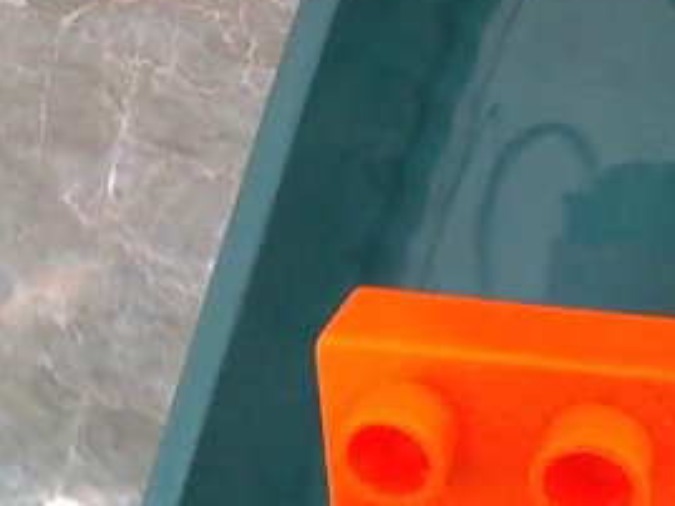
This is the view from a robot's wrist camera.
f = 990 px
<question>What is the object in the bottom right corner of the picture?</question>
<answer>It is an orange plastic toy building brick with round, hollow studs.</answer>
<question>100 millimetres: is point x=3, y=200 farther than that from the camera?</question>
<answer>Yes</answer>
<question>Which one is more in the foreground, point x=225, y=185 or point x=371, y=137? Tell me briefly.</question>
<answer>Point x=371, y=137, I think.</answer>
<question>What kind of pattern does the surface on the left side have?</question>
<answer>It has a marble-like pattern of pale, branching veins on a grey-brown background.</answer>
<question>Distance of the dark teal container seen at x=346, y=76 from the lens? Tell me briefly.</question>
<answer>Its depth is about 153 millimetres.</answer>
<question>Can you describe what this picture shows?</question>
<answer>A bright orange toy building brick with hollow round studs is seen close up against a glossy dark teal tray-like surface, with a grey-brown marbled surface beside it.</answer>
<question>Can you tell how far the orange lego seen at x=520, y=479 is from the camera? Tell me briefly.</question>
<answer>Its depth is about 77 millimetres.</answer>
